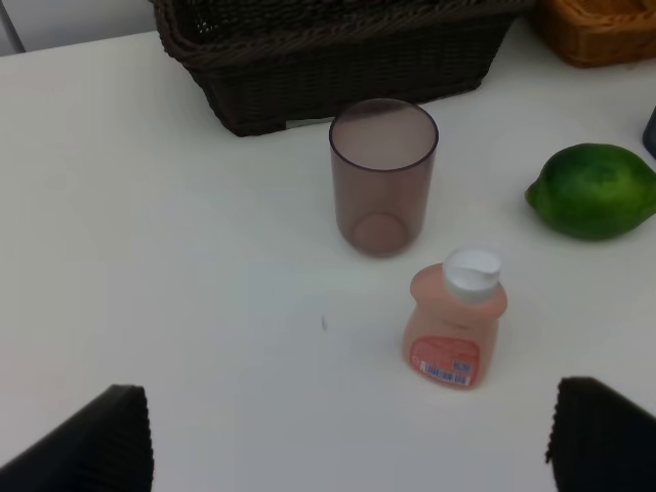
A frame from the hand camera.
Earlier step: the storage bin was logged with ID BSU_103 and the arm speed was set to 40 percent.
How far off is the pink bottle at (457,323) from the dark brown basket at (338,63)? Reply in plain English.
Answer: In the real scene, the dark brown basket at (338,63) and the pink bottle at (457,323) are separated by 251mm, point to point.
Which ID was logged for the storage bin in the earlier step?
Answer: BSU_103
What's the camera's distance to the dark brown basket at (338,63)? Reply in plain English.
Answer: From the viewpoint of this photo, the dark brown basket at (338,63) is 488mm away.
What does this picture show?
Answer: It shows a few objects, including a cup, a small bottle and a green fruit, on a white surface near some baskets, with dark gripper fingers at the bottom.
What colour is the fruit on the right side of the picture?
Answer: The fruit is green.
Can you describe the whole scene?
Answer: A white tabletop holds a see-through mauve cup, a small pink bottle with a white cap and a green citrus fruit. A dark woven basket sits at the back, with part of an orange-brown one in the top right corner. Two black gripper fingers reach in from the bottom corners.
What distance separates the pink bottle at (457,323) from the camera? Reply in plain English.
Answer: Measured from the camera, the pink bottle at (457,323) is 330mm away.
